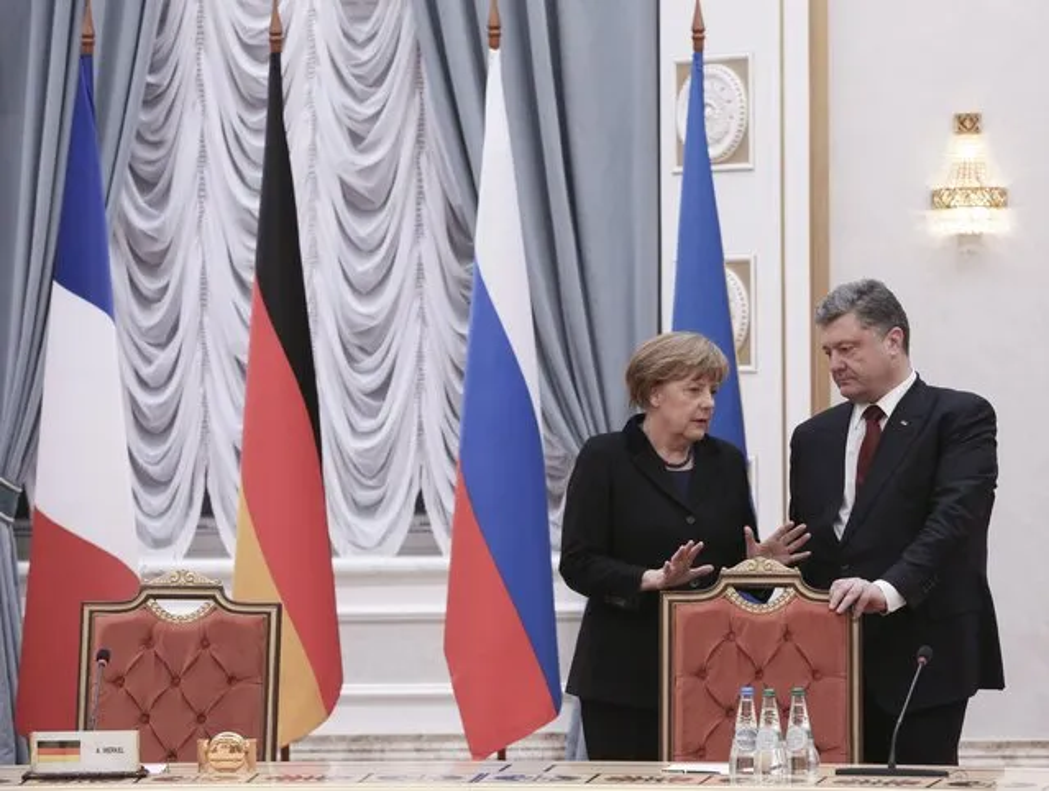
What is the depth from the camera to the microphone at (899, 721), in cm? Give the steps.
Edges: (922, 646), (921, 777)
Real size across the line of sight ≈ 25.4 cm
Size in pixels = √((922 - 921)² + (777 - 646)²) = 131 px
Focal length ≈ 3480 px
Depth = focal length × real size / size in pixels = 3480 × 25.4 / 131 = 674.7 cm
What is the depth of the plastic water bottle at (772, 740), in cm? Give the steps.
Edges: (770, 688), (770, 781)
Real size across the line of sight ≈ 17.6 cm
Size in pixels = 781 - 688 = 93 px
Depth = focal length × real size / size in pixels = 3480 × 17.6 / 93 = 658.6 cm
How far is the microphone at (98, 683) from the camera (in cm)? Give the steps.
Edges: (104, 647), (92, 730)
Real size across the line of sight ≈ 17.2 cm
Size in pixels = √((104 - 92)² + (730 - 647)²) = 84 px
Depth = focal length × real size / size in pixels = 3480 × 17.2 / 84 = 712.6 cm
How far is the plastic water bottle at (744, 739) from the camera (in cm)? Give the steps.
Edges: (747, 685), (741, 780)
Real size across the line of sight ≈ 18.2 cm
Size in pixels = √((747 - 741)² + (780 - 685)²) = 95 px
Depth = focal length × real size / size in pixels = 3480 × 18.2 / 95 = 666.7 cm
